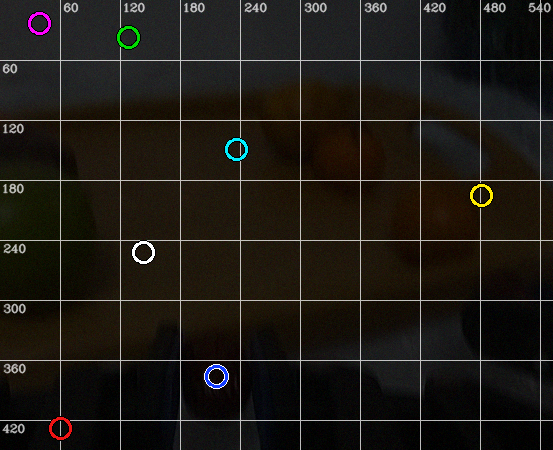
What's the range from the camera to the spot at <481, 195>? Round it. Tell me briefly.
Approximately 33 centimeters.
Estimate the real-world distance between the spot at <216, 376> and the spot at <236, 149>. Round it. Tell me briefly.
Best guess: 27 centimeters.
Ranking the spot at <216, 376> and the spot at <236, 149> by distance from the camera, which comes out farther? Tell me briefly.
the spot at <236, 149>
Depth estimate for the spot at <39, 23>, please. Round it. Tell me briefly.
Approximately 62 centimeters.
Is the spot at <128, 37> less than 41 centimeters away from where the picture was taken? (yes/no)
no
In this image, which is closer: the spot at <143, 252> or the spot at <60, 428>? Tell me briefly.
The spot at <60, 428> is nearer.
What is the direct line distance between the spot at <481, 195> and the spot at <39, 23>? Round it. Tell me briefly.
About 53 centimeters.
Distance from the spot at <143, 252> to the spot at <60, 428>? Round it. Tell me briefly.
Best guess: 20 centimeters.
